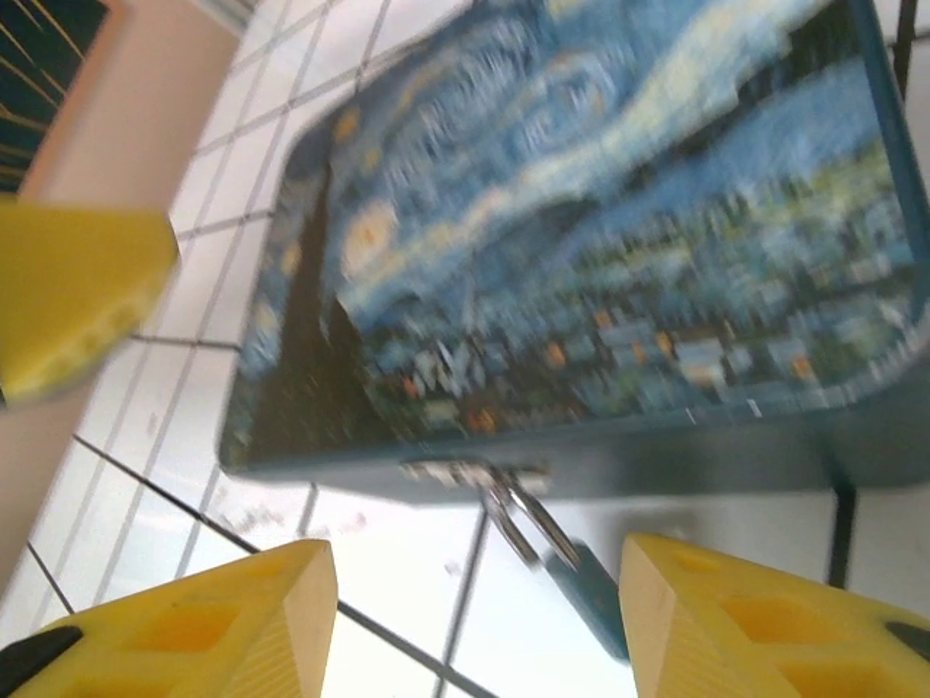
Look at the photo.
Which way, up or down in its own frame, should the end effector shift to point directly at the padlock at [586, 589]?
down
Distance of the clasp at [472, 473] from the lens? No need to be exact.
0.12 m
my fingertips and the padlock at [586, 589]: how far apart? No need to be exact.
0.05 m
